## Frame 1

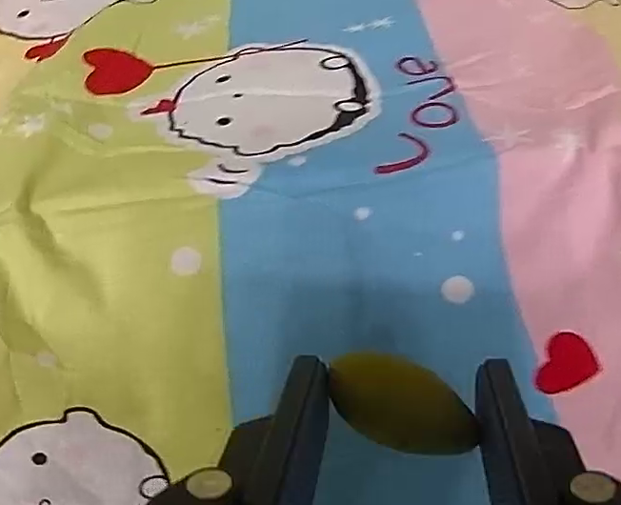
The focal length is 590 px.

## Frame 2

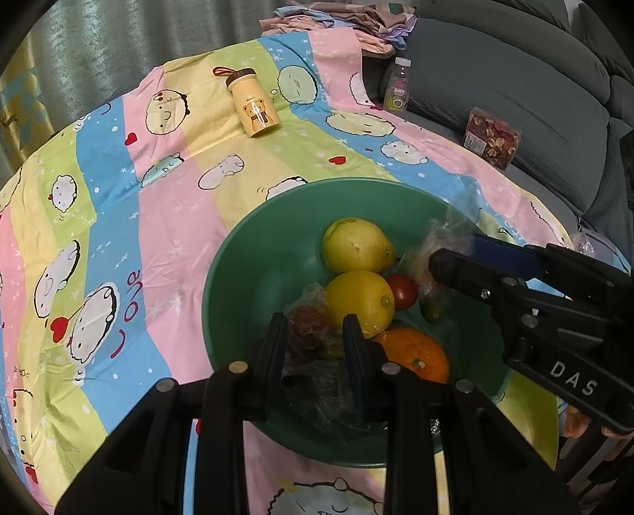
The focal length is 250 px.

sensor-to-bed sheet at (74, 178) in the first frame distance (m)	0.240
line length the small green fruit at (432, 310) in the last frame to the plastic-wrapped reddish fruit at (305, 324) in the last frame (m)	0.111
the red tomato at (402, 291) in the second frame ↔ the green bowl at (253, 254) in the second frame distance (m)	0.122
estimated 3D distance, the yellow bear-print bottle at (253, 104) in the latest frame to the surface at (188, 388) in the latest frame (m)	0.459
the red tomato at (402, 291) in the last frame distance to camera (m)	0.192
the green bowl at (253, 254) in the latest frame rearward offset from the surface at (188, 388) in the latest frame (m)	0.116
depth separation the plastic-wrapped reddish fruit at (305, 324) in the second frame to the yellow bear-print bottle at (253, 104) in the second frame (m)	0.222
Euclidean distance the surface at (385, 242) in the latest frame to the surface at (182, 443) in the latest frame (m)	0.196
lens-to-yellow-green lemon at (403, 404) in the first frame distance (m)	0.111
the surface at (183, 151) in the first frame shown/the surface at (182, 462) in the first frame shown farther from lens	surface at (183, 151) in the first frame shown
